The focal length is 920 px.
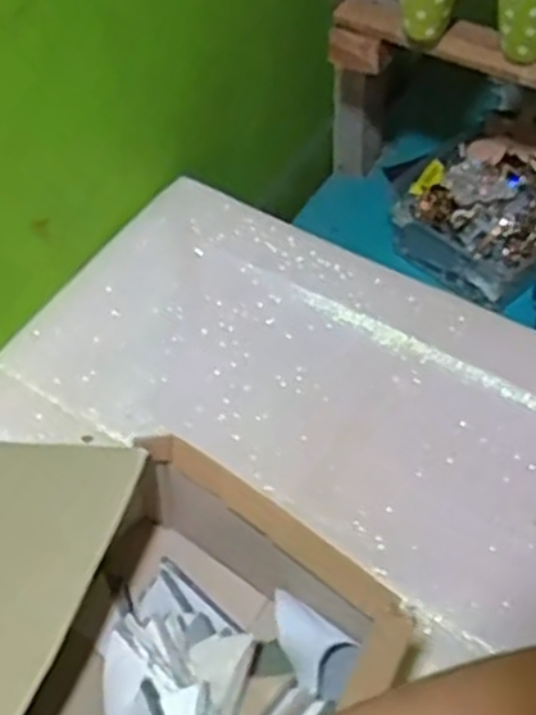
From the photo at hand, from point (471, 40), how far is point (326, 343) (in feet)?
0.892

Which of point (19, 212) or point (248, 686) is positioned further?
point (19, 212)

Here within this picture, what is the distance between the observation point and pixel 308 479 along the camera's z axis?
25.63 inches

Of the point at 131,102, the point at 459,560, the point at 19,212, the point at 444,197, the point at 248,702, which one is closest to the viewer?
the point at 248,702

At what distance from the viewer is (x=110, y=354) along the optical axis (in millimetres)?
710

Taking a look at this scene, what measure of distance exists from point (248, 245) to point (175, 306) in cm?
7.9

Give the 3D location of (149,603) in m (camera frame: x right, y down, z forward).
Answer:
(-0.073, 0.152, 0.562)

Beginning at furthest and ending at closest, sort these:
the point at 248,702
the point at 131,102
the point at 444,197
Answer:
the point at 444,197 > the point at 131,102 > the point at 248,702

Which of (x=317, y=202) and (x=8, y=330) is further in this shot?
(x=317, y=202)

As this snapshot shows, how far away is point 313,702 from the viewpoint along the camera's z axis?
1.720 feet

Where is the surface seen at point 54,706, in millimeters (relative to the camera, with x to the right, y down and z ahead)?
(-128, 209, 545)

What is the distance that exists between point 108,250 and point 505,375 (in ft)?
1.103

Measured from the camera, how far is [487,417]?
658 millimetres

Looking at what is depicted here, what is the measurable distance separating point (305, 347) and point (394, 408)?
0.281 ft

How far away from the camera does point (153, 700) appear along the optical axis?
509 millimetres

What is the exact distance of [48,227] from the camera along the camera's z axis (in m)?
0.708

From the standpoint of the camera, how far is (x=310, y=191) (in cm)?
98.3

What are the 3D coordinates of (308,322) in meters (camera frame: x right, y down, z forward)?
(0.032, -0.027, 0.718)

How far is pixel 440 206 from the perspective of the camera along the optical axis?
0.885 meters

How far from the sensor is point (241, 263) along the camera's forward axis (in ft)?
2.457

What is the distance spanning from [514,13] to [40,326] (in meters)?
0.431

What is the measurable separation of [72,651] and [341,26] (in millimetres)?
554

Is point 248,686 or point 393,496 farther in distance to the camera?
point 393,496
